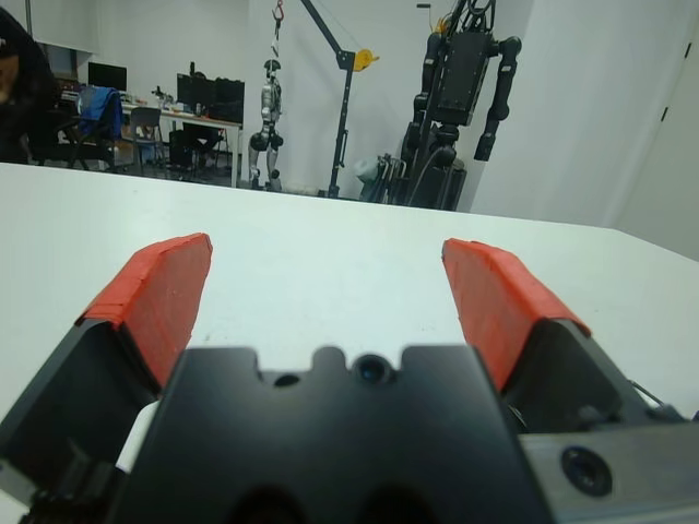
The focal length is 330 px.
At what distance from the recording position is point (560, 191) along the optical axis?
2.130 m

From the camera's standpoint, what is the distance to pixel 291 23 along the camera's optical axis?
2032 millimetres

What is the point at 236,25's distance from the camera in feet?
10.034

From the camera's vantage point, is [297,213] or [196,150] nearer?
[297,213]

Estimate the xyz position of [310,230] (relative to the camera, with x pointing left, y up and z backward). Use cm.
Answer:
(2.4, 5.6, -41.3)

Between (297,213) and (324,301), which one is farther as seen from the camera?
(297,213)

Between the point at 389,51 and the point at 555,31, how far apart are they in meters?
0.932

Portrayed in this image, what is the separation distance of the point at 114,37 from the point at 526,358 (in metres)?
4.374

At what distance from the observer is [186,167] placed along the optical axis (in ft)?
10.182

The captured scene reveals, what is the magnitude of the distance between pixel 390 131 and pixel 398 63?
1.341 feet

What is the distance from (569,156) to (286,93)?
185.5 centimetres

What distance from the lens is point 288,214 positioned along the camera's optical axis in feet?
1.511

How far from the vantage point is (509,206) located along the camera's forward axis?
2.164 metres

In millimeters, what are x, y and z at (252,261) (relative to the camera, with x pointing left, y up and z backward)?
(75, 14, -318)

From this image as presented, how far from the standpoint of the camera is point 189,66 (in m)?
3.181

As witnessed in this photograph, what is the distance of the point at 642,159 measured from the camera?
2054 mm

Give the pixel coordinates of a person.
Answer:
(20, 92)

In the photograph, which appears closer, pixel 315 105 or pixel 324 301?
pixel 324 301
